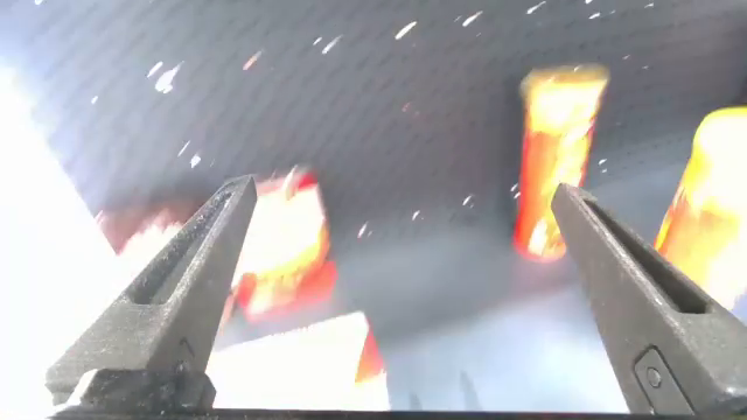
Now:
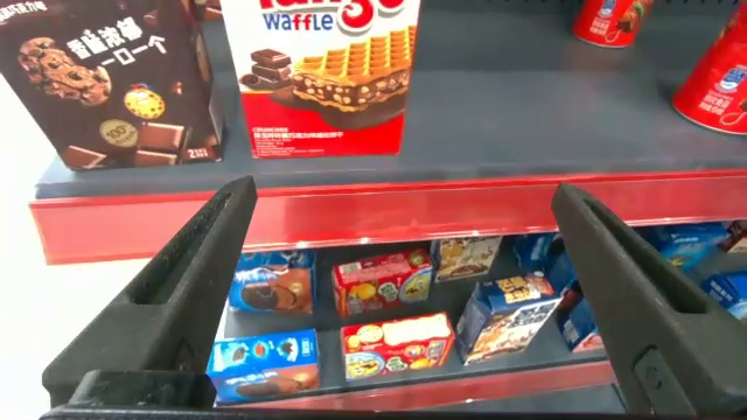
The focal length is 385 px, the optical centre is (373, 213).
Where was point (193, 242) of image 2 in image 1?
on the gripper
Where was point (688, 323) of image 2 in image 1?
on the gripper
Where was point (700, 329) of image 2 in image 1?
on the gripper
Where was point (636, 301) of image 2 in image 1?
on the gripper
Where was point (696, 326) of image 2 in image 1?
on the gripper
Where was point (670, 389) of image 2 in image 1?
on the gripper
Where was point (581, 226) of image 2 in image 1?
on the gripper
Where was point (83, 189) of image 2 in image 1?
out of view
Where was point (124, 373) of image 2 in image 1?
on the gripper
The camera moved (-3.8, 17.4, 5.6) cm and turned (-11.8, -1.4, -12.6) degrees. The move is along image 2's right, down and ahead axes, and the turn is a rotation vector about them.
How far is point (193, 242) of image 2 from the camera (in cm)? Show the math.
Same point in image 1: it moves with the camera, so can't triangulate
Depth by eye ≈ 9.5 cm
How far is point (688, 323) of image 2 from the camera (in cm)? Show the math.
Same point in image 1: it moves with the camera, so can't triangulate
Depth by eye ≈ 7.5 cm
